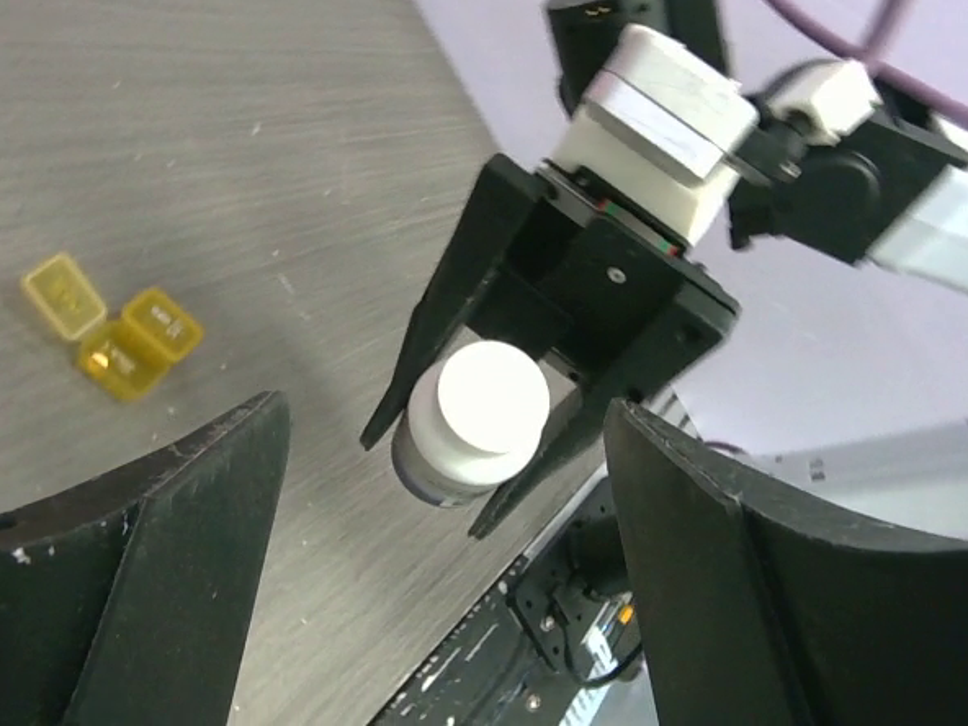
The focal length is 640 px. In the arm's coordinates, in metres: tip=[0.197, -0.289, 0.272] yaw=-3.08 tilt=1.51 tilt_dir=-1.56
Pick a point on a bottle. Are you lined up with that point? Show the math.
Bottle: at (471, 424)
Where the gripper would land, going straight down: (103, 596)
Offset right in the picture ≈ 0.042 m
Offset up in the picture ≈ 0.024 m
Picture right, in the arm's axes = (cos(yaw), sin(yaw)) = (cos(-3.08), sin(-3.08)) = (-0.998, -0.062)
Picture up, in the arm's axes = (-sin(yaw), cos(yaw)) = (0.062, -0.998)
Move = offset right × picture right + offset up × picture up = 0.042 × (-0.998, -0.062) + 0.024 × (0.062, -0.998) = (-0.040, -0.027) m
New position = tip + move = (0.197, -0.289) + (-0.040, -0.027) = (0.157, -0.316) m
Distance to move = √((-0.040)² + (-0.027)²) = 0.048 m
Lined up (within 0.02 m)? 0.048 ≥ 0.02, so no
